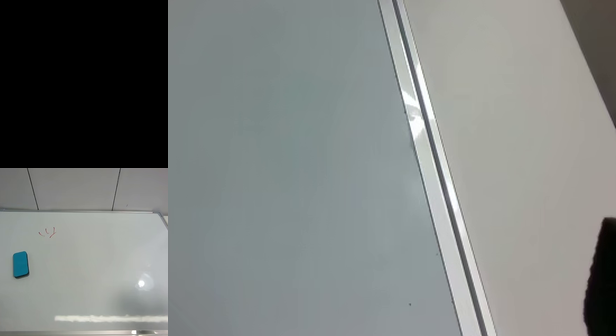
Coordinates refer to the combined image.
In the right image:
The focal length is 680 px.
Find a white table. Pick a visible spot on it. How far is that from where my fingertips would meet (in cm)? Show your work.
Where the fingertips would meet: at (309, 289), depth ≈ 12.0 cm
White table: at (517, 74), depth ≈ 46.1 cm
Forward = object depth - fingertip depth = 46.1 - 12.0 = 34.1 cm
Right of the fingertips ≈ 14.7 cm
Down from the fingertips ≈ -6.0 cm
Distance = √(forward² + right² + down²) = √(34.1² + 14.7² + (-6.0)²) = 37.6 cm
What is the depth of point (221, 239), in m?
0.39
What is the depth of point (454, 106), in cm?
44.4
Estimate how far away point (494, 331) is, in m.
0.36
